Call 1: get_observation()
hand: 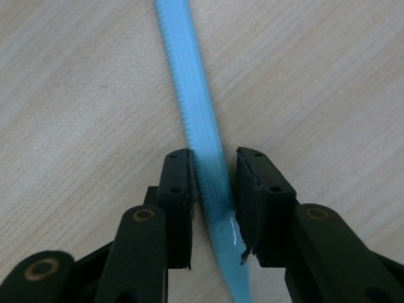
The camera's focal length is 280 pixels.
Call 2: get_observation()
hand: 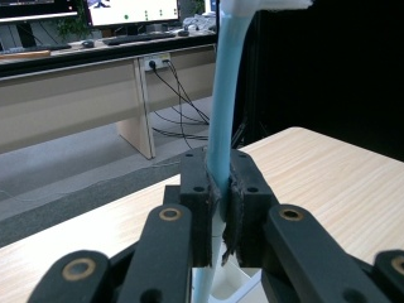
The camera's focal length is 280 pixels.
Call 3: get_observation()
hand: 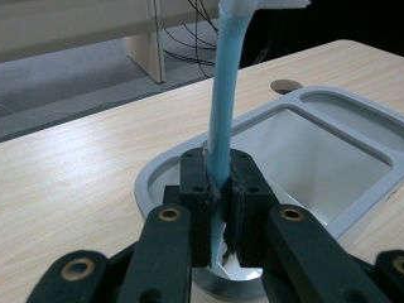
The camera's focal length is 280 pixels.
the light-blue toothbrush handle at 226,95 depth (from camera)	82 mm
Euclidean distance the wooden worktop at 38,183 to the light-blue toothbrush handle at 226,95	256 mm
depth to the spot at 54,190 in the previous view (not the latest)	1661 mm
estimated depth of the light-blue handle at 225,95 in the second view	82 mm
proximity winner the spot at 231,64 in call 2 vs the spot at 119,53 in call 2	the spot at 231,64 in call 2
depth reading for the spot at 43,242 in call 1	111 mm
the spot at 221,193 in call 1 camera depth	95 mm
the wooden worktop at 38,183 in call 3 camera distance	267 mm
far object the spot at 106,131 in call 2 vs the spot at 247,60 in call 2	the spot at 106,131 in call 2
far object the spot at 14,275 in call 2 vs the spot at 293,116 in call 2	the spot at 293,116 in call 2
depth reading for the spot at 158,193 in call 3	129 mm
